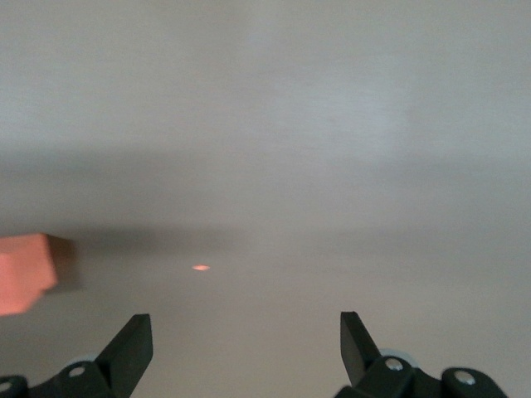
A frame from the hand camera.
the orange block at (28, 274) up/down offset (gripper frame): 1.1 in down
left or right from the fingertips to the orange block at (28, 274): left
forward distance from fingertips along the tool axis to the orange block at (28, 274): 5.7 in
